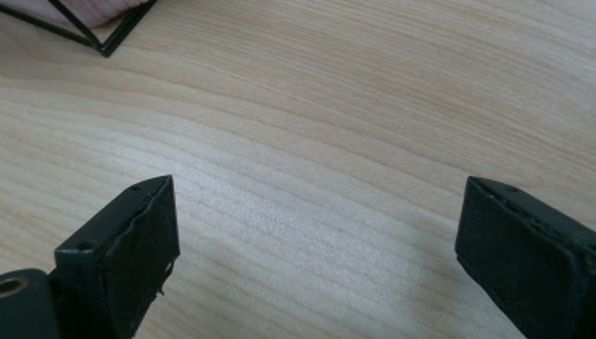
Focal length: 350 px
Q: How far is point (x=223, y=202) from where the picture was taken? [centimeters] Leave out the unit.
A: 12.4
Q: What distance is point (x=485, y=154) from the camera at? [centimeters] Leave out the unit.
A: 12.6
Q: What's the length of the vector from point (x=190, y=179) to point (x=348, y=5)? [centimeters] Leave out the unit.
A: 10.6
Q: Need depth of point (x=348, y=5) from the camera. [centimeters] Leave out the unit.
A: 16.1
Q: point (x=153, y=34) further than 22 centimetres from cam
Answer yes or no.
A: No.
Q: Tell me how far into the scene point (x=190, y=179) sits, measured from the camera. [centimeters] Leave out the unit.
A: 12.9
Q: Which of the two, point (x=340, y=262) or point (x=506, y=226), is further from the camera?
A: point (x=340, y=262)
